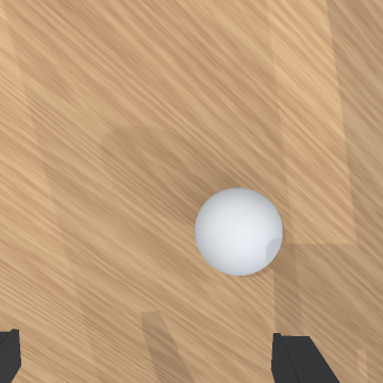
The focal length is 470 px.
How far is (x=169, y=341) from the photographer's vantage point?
0.276 metres

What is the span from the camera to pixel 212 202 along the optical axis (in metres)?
0.215

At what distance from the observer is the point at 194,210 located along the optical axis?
24.2 cm

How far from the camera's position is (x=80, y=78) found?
0.698ft

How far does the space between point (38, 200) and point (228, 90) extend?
10.8cm

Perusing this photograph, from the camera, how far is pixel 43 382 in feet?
0.938

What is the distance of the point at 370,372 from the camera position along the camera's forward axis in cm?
29.0

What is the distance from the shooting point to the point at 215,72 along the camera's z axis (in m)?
0.214

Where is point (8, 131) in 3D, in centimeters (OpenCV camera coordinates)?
(-8.6, -2.8, 22.2)

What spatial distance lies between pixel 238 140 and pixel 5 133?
0.363 feet

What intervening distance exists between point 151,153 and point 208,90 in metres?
0.041

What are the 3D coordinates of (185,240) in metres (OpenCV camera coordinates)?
(-0.003, 0.025, 0.249)

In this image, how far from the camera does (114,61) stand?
210 millimetres

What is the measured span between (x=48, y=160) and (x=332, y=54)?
14.1 cm
